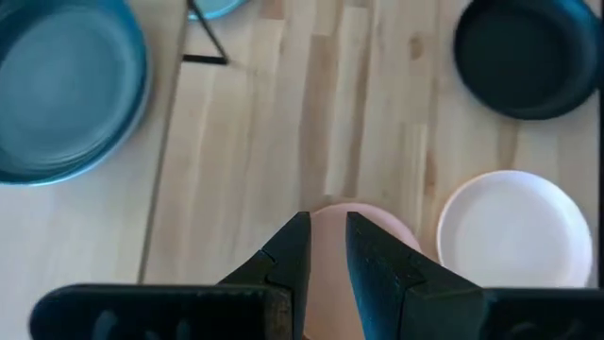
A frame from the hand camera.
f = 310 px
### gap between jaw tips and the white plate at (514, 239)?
15.7 inches

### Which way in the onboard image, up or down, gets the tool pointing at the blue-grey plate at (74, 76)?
Up

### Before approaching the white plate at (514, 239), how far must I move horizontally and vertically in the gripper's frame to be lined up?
10.5 inches to the right / 6.4 inches down

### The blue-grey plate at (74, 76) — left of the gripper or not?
Yes

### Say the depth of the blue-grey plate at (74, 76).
10.8 inches

